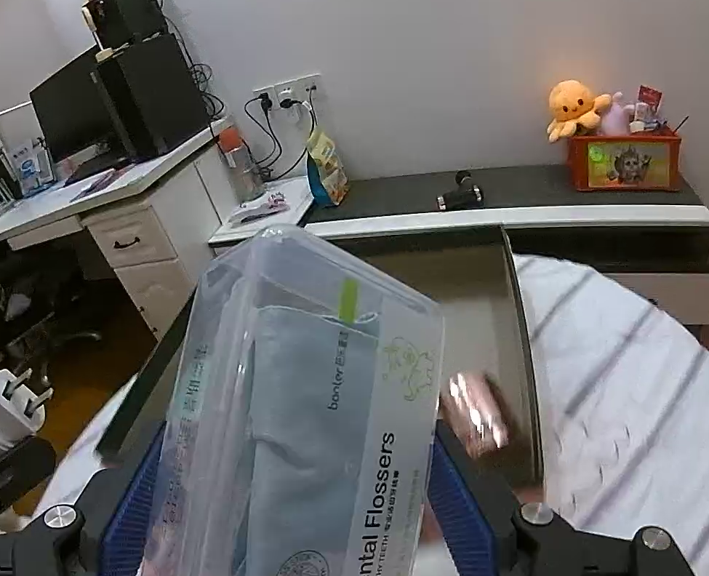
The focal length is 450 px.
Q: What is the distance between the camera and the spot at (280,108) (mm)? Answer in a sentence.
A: The z-distance from the camera to the spot at (280,108) is 1409 mm.
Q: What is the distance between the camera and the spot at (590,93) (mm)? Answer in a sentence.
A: The z-distance from the camera to the spot at (590,93) is 1011 mm.
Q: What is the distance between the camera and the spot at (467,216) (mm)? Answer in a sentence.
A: The z-distance from the camera to the spot at (467,216) is 1132 mm.
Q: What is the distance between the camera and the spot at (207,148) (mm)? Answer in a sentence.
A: The z-distance from the camera to the spot at (207,148) is 1365 mm.
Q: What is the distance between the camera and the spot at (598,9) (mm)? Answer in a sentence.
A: The z-distance from the camera to the spot at (598,9) is 964 mm.
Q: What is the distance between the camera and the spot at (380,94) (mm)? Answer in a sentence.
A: The z-distance from the camera to the spot at (380,94) is 1318 mm.
